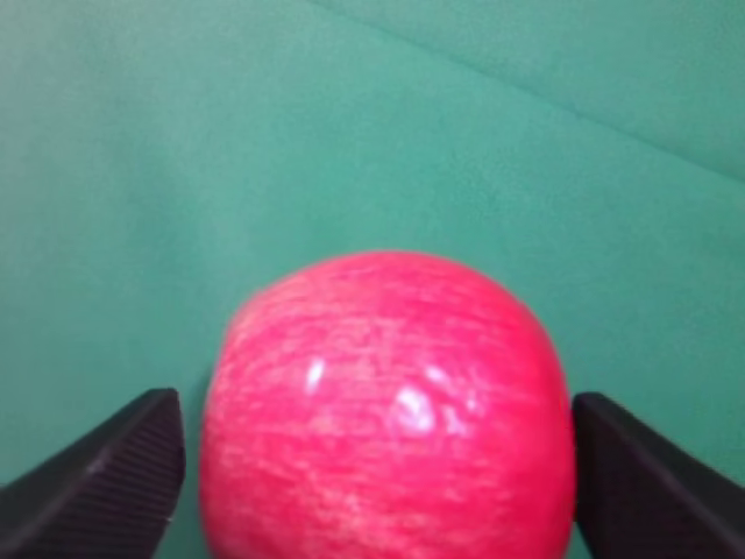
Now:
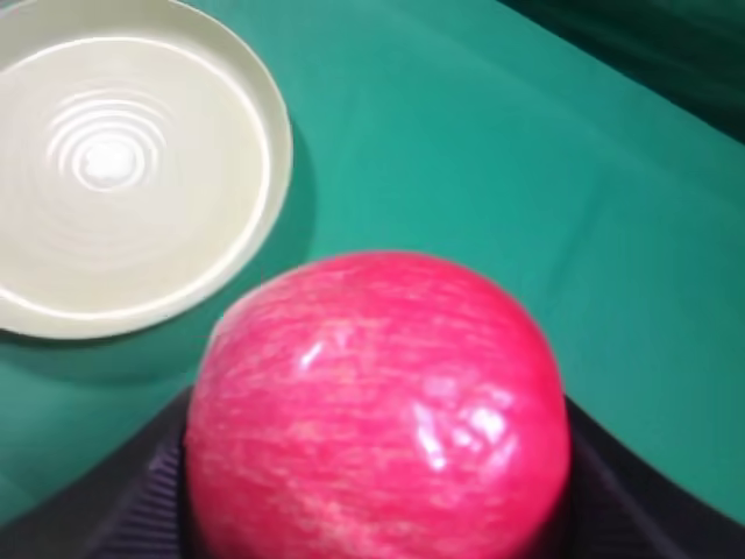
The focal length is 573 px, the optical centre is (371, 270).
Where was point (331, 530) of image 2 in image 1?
moved
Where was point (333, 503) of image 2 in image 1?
moved
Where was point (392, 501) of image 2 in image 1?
moved
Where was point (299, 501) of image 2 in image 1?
moved
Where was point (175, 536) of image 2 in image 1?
on the gripper
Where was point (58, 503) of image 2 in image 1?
on the gripper
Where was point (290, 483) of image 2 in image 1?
moved
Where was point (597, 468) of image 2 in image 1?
on the gripper
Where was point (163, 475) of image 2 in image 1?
on the gripper
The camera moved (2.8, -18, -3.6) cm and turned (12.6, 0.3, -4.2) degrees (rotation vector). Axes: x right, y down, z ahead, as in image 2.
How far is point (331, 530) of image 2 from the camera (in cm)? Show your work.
Match in image 1: it moved, so can't triangulate
Estimated depth ≈ 7.9 cm
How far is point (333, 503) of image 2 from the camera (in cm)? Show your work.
Match in image 1: it moved, so can't triangulate
Estimated depth ≈ 8.0 cm
